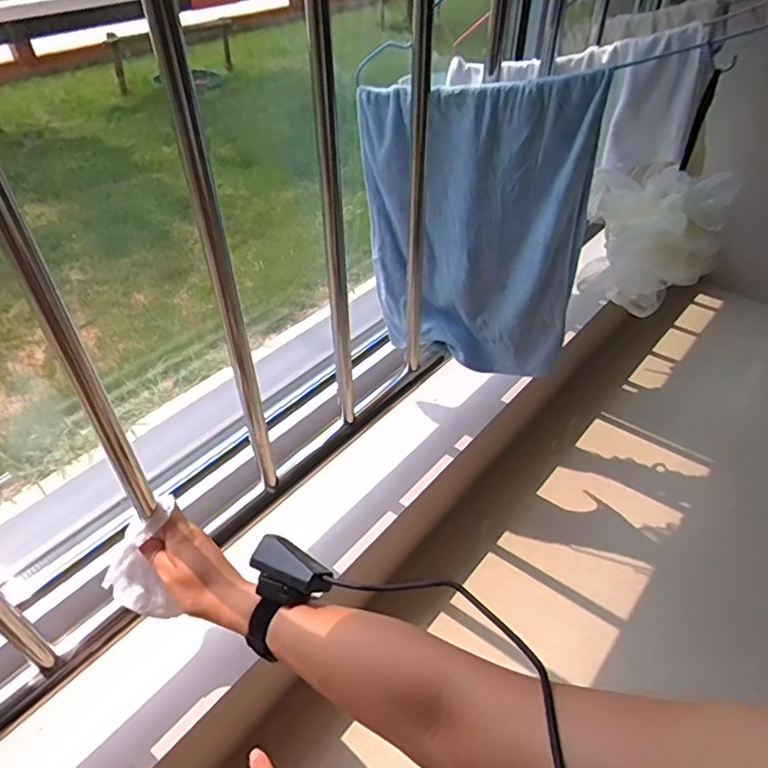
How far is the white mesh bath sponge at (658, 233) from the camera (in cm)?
68.0
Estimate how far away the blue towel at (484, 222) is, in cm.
72.0
